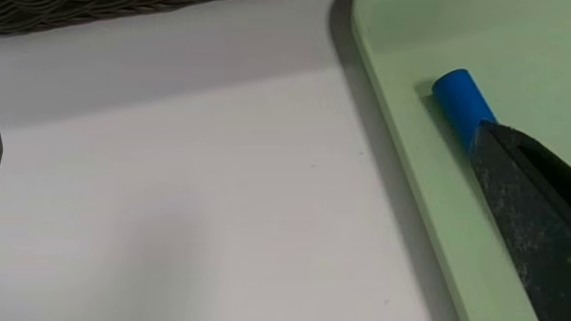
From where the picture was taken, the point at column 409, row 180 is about 261 mm away.
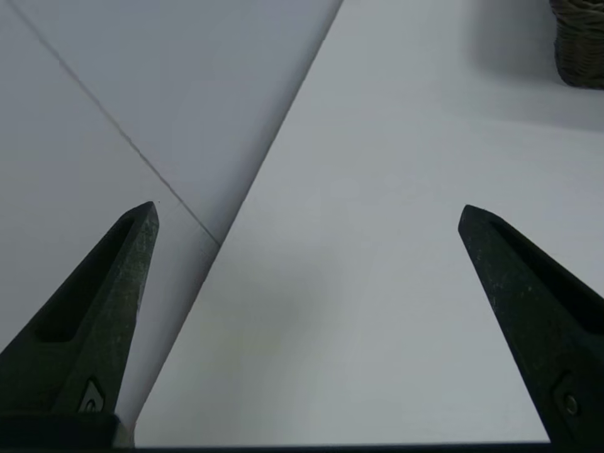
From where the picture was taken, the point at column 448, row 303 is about 321 mm away.
